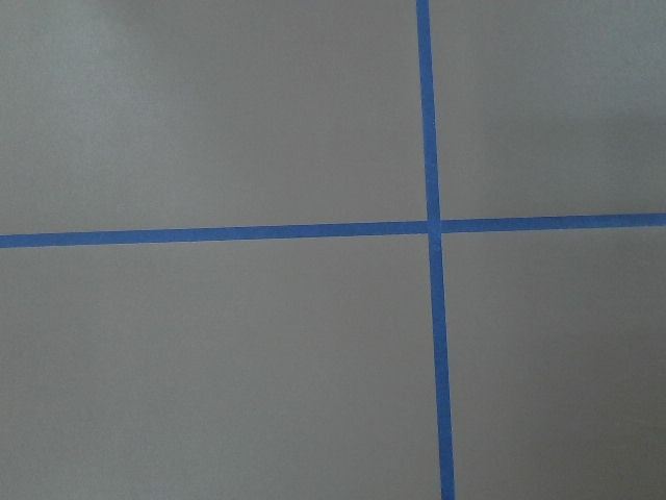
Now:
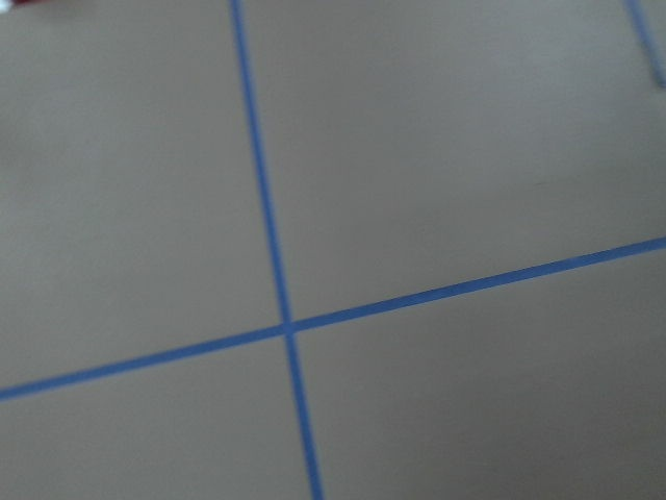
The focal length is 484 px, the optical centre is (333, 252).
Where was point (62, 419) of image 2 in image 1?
[119, 319]
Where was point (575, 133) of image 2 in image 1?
out of view
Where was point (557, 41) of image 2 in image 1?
out of view
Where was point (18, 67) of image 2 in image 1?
out of view
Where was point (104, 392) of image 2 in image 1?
[168, 296]
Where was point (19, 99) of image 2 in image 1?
out of view
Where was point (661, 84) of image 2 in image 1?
out of view
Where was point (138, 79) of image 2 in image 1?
out of view
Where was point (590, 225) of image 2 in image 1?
out of view
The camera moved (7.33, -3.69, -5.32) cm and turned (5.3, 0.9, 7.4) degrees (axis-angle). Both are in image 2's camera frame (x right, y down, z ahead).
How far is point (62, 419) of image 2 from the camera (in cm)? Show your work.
Match in image 1: (119, 319)
Lens distortion: small
Without the rotation = (119, 319) rotated by (-5.3, -0.9, -7.4) degrees = (119, 394)
Shift in x = 119 - 62 = 57 px
Pixels from centre = 119 - 333 = -214 px
Depth = (focal length * move right - pixels from centre * move ahead) / shift = (484 * 7.33 - (-214) * (-5.32)) / 57 = (3547.72 - 1138.48) / 57 = 2409.24 / 57 = 42.3 cm
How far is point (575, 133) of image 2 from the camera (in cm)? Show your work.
Match in image 1: out of view, so can't triangulate
Estimated depth ≈ 44.7 cm
